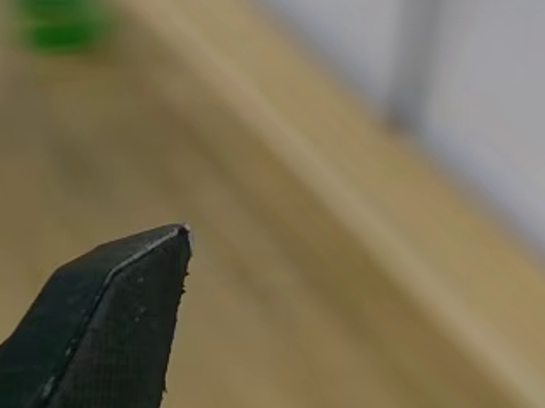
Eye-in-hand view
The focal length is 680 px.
Of the pair the point at column 521, row 231 and the point at column 250, row 26, the one farther out is the point at column 250, row 26.
Straight-line distance, the point at column 187, row 202 to the point at column 250, row 26: 14.5 centimetres.
The direct distance between the point at column 521, row 231 and the point at column 511, row 262 works out to 2.1 centimetres.
